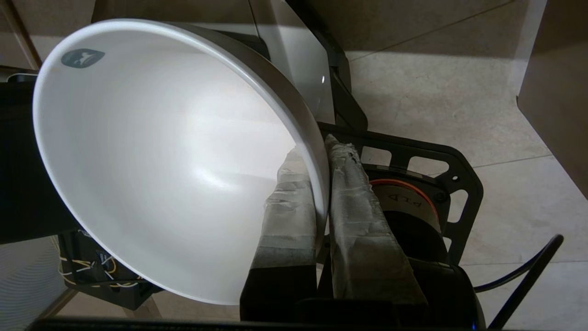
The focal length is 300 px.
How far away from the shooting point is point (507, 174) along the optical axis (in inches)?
26.73

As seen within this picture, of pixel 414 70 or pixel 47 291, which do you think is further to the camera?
pixel 47 291

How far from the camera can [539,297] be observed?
2.768 ft

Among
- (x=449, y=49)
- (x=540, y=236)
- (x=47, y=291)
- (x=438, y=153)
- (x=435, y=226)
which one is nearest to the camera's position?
(x=435, y=226)

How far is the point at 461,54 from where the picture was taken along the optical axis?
577mm

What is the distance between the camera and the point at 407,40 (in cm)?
59.2

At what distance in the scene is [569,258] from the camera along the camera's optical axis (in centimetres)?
74.8

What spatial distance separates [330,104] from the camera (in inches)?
18.97

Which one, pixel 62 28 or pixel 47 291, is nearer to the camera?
pixel 62 28

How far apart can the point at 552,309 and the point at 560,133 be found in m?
0.749

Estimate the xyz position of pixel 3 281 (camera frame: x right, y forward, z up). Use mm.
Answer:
(-1084, 1085, -418)

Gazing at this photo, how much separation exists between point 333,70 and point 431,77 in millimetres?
279

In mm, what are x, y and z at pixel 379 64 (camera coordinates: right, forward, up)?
(178, 634, 222)

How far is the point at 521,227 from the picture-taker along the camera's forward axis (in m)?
0.740

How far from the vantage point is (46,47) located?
34.82 inches

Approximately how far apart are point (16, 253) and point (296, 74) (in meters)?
1.329

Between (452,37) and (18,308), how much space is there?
5.661 ft

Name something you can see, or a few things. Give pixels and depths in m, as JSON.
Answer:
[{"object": "pale tiled floor", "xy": [459, 92], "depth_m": 0.615}]
